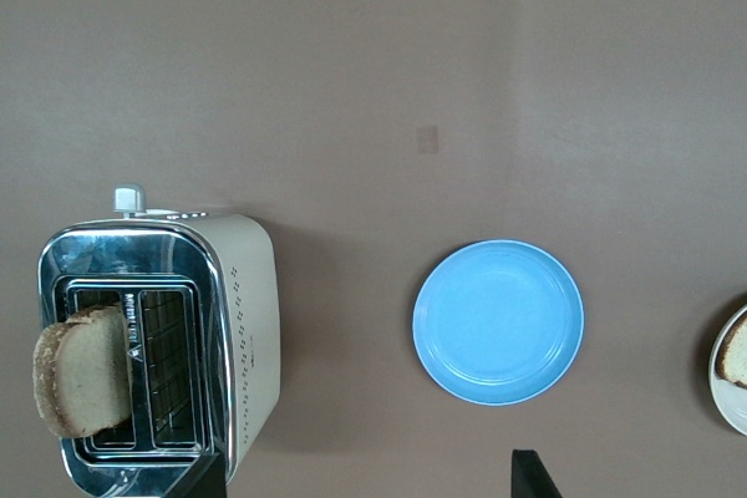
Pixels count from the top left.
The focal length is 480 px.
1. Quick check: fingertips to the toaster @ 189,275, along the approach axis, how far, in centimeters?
around 22.6 cm
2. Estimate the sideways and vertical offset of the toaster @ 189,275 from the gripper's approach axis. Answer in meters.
0.161 m left; 0.045 m up
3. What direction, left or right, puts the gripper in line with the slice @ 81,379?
left
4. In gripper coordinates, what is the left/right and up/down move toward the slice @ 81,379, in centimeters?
24.2 cm left; 3.5 cm down
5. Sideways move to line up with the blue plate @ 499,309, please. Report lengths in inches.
4.9 in right
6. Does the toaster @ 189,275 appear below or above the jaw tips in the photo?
above
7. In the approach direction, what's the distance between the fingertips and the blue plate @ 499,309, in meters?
around 0.410 m
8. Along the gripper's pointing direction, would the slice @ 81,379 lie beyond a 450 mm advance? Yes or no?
no
